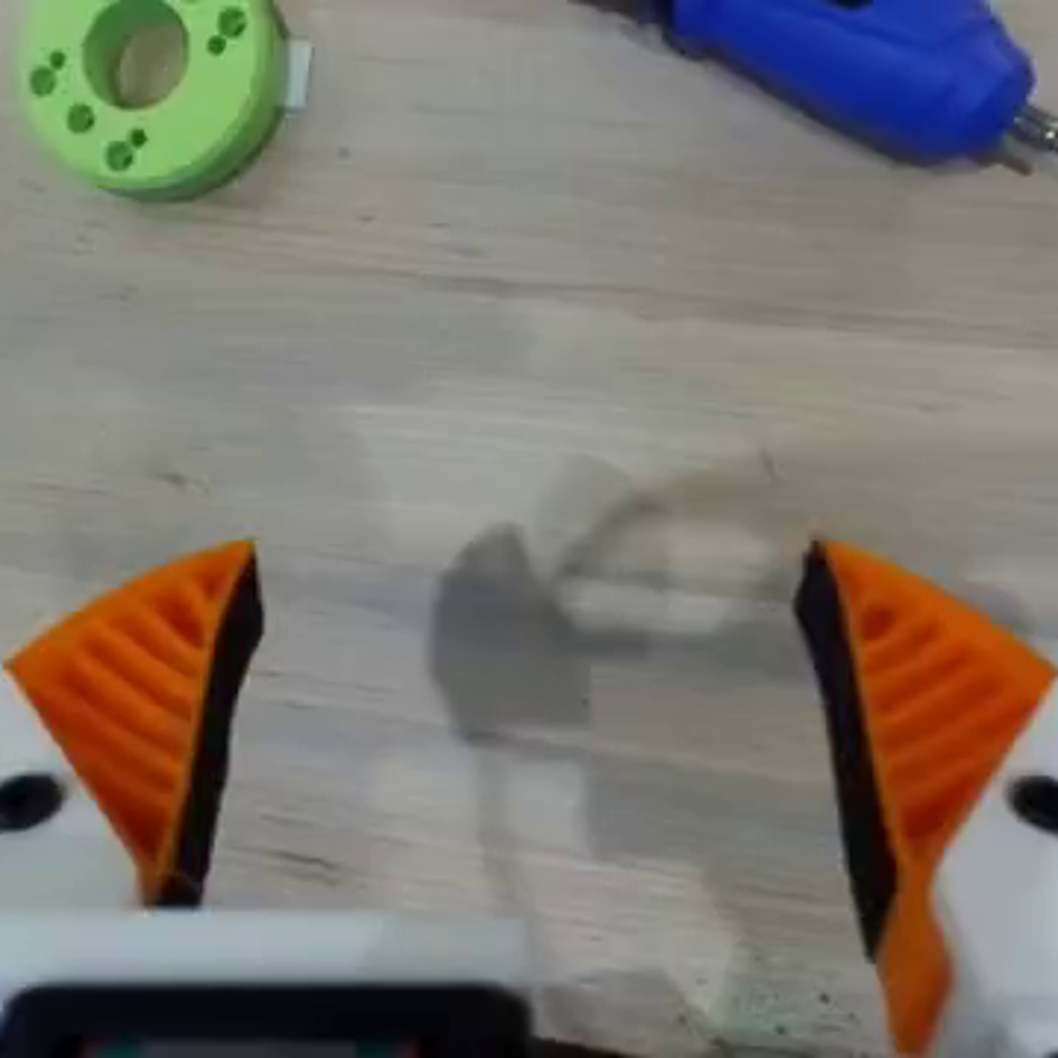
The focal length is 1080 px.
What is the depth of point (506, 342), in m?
0.36
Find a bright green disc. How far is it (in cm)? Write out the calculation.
Location: (166, 148)
Edge pixels: (22, 98), (280, 98)
Apparent size = 280 − 22 = 258 px
Physical size ≈ 8.7 cm
Distance from the camera = focal length × physical size ÷ apparent size = 1080 × 8.7 ÷ 258 = 36.4 cm
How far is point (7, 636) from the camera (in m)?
0.39
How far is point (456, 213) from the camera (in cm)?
36.2
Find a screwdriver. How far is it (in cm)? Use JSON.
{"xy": [903, 72], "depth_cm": 30.1}
